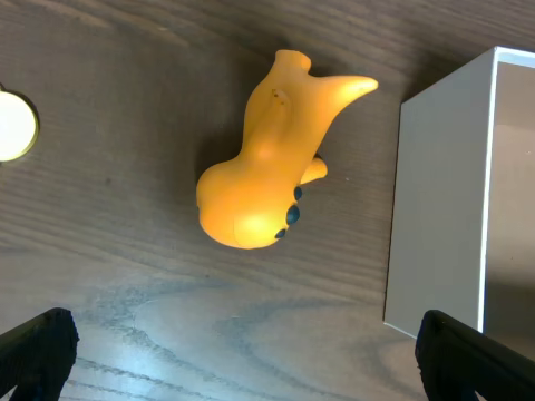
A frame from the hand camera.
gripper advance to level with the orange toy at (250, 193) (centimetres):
13
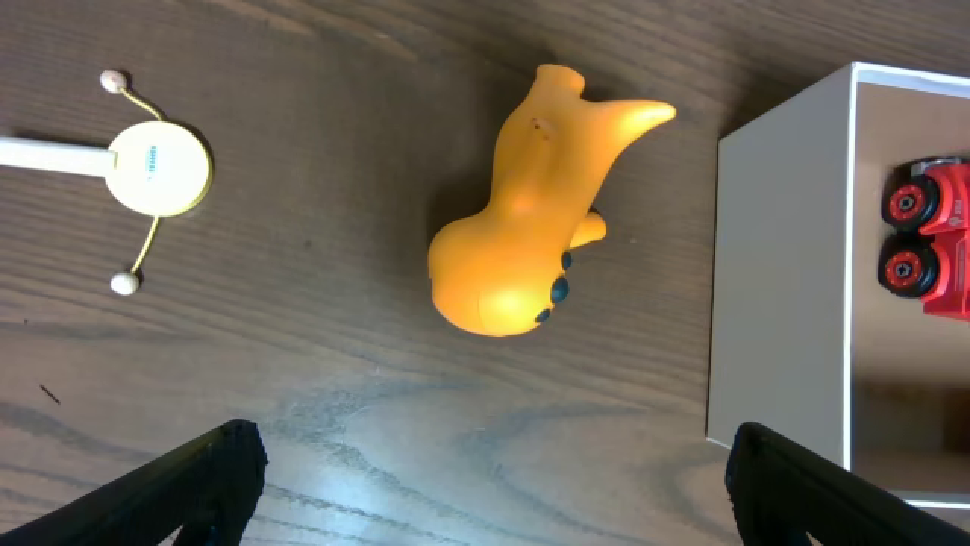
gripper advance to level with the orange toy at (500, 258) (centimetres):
13
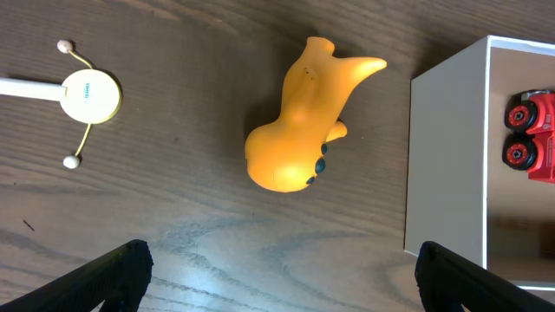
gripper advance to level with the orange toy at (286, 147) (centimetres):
13
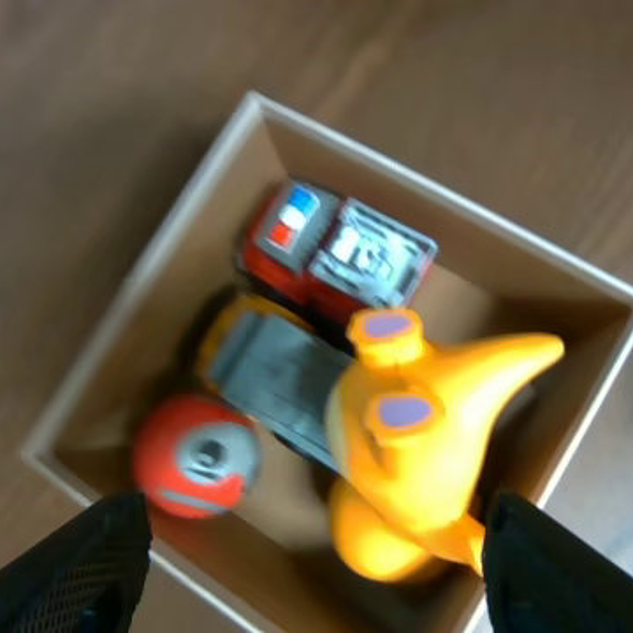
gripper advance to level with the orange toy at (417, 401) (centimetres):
9
